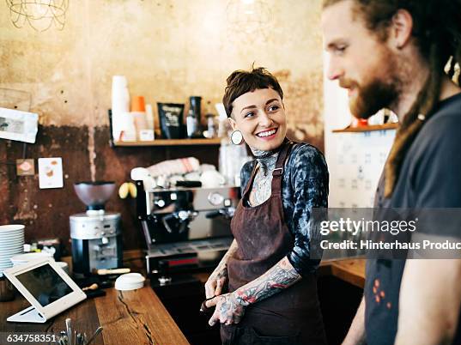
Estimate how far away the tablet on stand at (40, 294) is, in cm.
188.8
